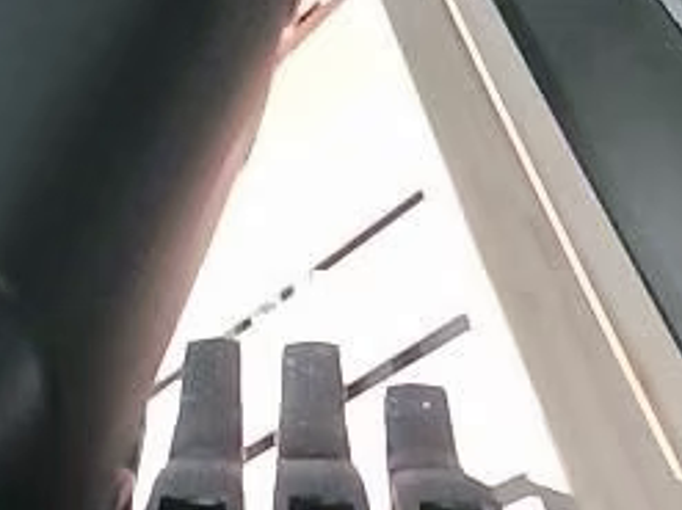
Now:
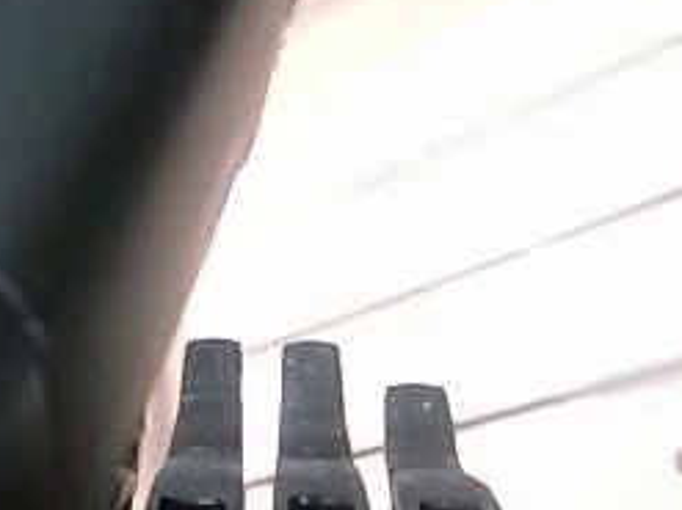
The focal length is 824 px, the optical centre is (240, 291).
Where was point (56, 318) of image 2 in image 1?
on the gripper
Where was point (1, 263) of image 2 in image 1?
on the gripper
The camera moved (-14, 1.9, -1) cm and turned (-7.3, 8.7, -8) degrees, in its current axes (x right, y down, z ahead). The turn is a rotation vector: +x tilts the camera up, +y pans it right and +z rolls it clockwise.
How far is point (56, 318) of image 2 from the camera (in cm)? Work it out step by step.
Match in image 1: it moves with the camera, so can't triangulate
Estimated depth ≈ 5.9 cm
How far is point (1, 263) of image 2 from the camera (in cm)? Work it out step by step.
Match in image 1: it moves with the camera, so can't triangulate
Estimated depth ≈ 5.7 cm
